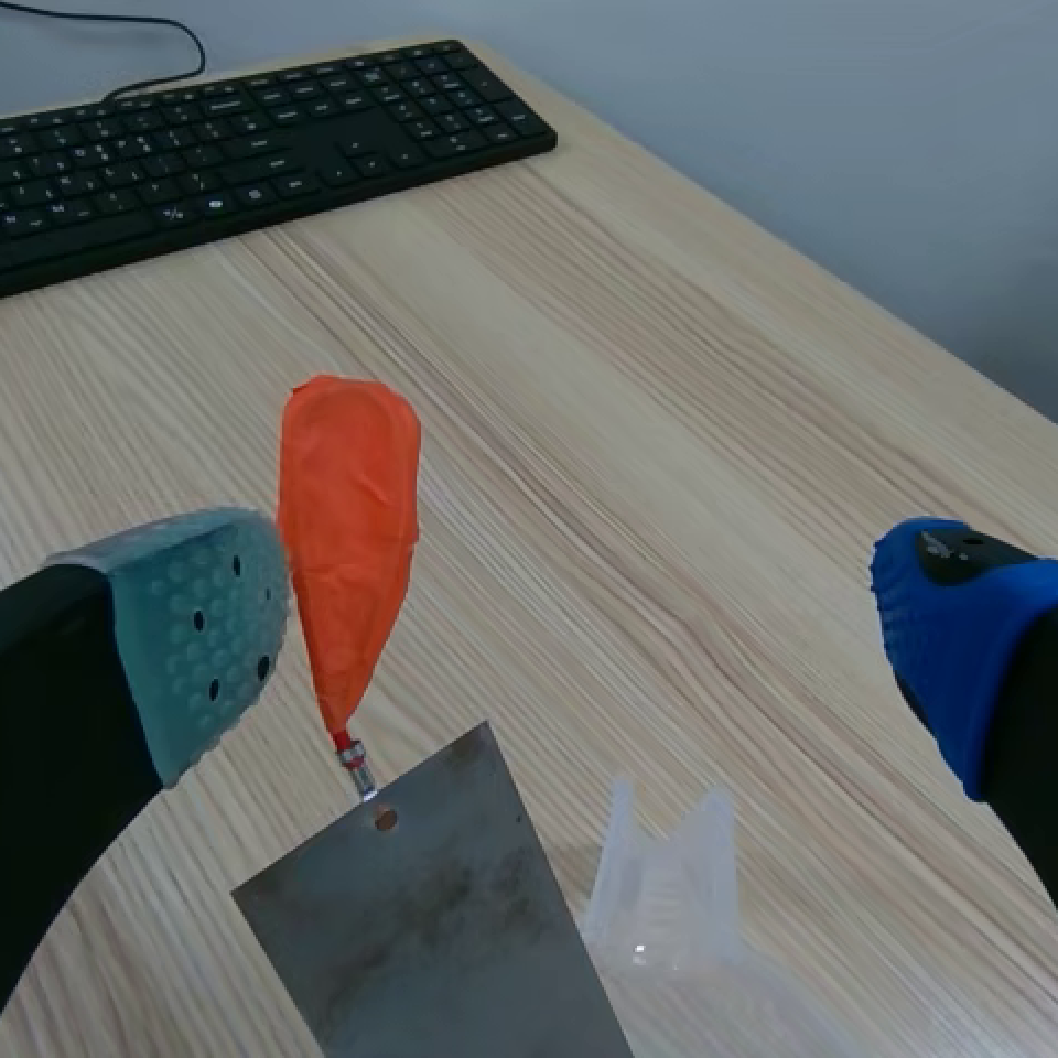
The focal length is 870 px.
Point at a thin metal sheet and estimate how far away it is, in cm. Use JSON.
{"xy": [424, 924], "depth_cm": 13.4}
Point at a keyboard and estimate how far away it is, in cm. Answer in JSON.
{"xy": [203, 146], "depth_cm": 42.8}
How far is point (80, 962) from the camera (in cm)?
21.5
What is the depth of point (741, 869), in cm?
25.1
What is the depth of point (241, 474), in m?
0.32
